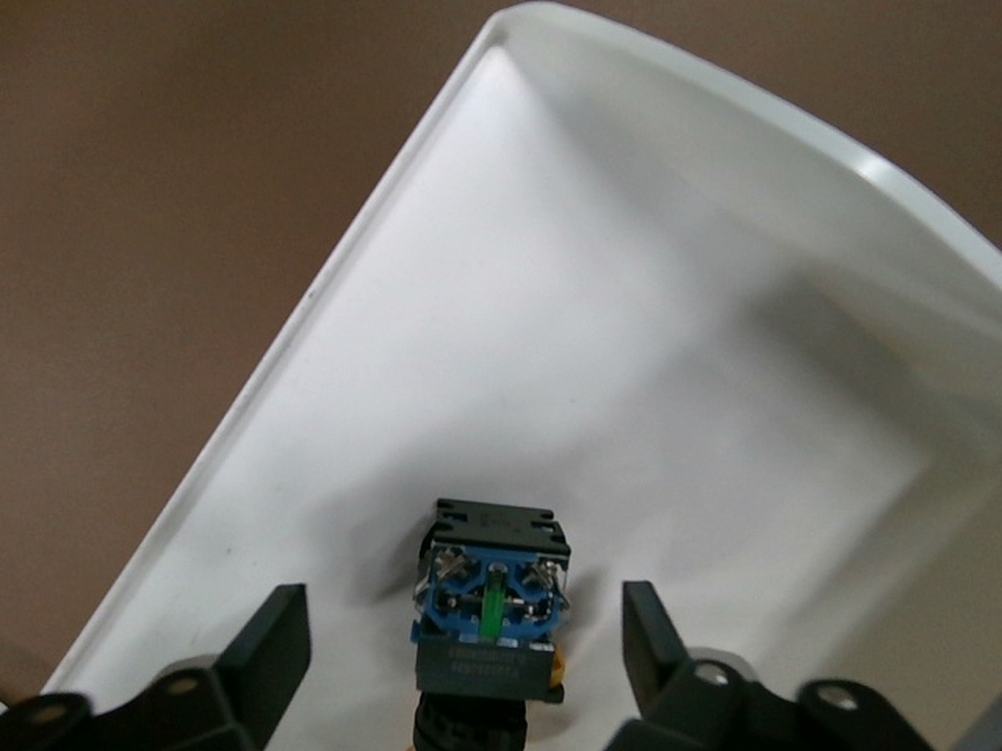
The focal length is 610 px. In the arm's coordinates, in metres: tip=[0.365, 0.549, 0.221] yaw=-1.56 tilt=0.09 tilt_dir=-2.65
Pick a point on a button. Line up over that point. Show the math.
Button: pixel (489, 604)
Where the gripper would land: (464, 598)
Offset right in the picture ≈ 0.006 m
Offset up in the picture ≈ 0.011 m
Picture right, in the arm's axes = (cos(yaw), sin(yaw)) = (cos(-1.56), sin(-1.56)) = (0.011, -1.000)
Picture up, in the arm's axes = (-sin(yaw), cos(yaw)) = (1.000, 0.011)
Move = offset right * picture right + offset up * picture up = 0.006 * (0.011, -1.000) + 0.011 * (1.000, 0.011) = (0.011, -0.006) m
New position = tip + move = (0.365, 0.549) + (0.011, -0.006) = (0.376, 0.543) m
Length of the move = sqrt(0.011^2 + (-0.006)^2) = 0.013 m
Lined up to begin with (within 0.02 m)? 0.013 < 0.02, so yes
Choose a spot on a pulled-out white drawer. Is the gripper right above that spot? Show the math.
Pulled-out white drawer: pixel (470, 313)
Where the gripper would land: (464, 598)
Offset right in the picture ≈ 0.004 m
Offset up in the picture ≈ 0.076 m
Picture right, in the arm's axes = (cos(yaw), sin(yaw)) = (cos(-1.56), sin(-1.56)) = (0.011, -1.000)
Picture up, in the arm's axes = (-sin(yaw), cos(yaw)) = (1.000, 0.011)
Move = offset right * picture right + offset up * picture up = 0.004 * (0.011, -1.000) + 0.076 * (1.000, 0.011) = (0.076, -0.003) m
New position = tip + move = (0.365, 0.549) + (0.076, -0.003) = (0.441, 0.546) m
Length of the move = sqrt(0.076^2 + (-0.003)^2) = 0.076 m
Lined up (within 0.02 m)? 0.076 >= 0.02, so no
